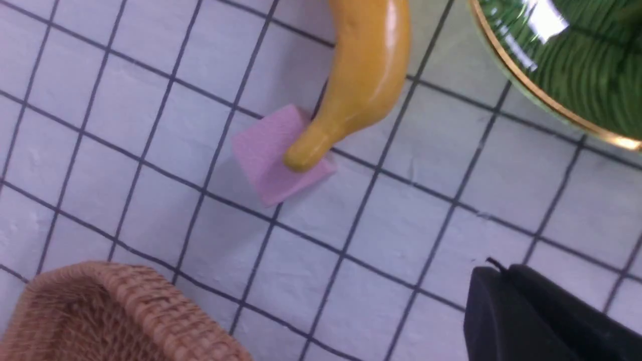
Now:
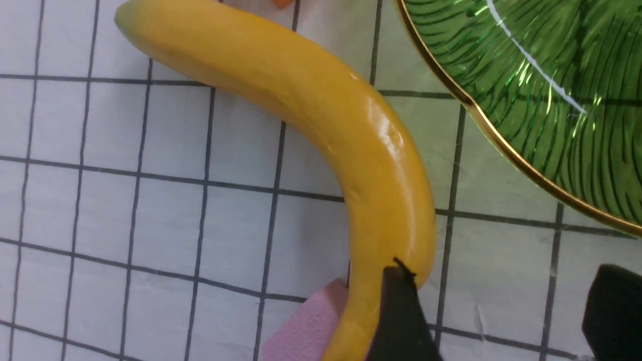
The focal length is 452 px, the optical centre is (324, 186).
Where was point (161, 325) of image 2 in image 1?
[128, 111]
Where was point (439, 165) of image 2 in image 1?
[422, 34]
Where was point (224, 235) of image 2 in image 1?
[210, 45]
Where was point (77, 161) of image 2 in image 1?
out of view
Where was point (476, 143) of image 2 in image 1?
[458, 24]
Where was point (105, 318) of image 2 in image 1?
[72, 92]
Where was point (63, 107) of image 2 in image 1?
out of view
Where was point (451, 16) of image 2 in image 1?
out of view
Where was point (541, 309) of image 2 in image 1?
[460, 171]
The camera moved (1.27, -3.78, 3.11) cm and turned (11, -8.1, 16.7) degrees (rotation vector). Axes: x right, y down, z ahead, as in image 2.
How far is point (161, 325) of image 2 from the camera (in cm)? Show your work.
In image 1: (128, 111)
Lens distortion: small
Without the rotation = (128, 111) rotated by (-11, 8.1, -16.7) degrees = (199, 246)
Shift in y = 246 - 325 = -79 px
Pixels from centre = 246 - 186 = 60 px
Depth = (focal length * move down - pixels from centre * move ahead) / shift = (452 * (-3.78) - 60 * 3.11) / (-79) = (-1708.56 - 186.6) / (-79) = -1895.16 / (-79) = 24.0 cm
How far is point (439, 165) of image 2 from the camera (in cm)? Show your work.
In image 1: (422, 34)
Lens distortion: small
Without the rotation = (422, 34) rotated by (-11, 8.1, -16.7) degrees = (448, 91)
Shift in y = 91 - 165 = -74 px
Pixels from centre = 91 - 186 = -95 px
Depth = (focal length * move down - pixels from centre * move ahead) / shift = (452 * (-3.78) - (-95) * 3.11) / (-74) = (-1708.56 - (-295.45)) / (-74) = -1413.11 / (-74) = 19.1 cm
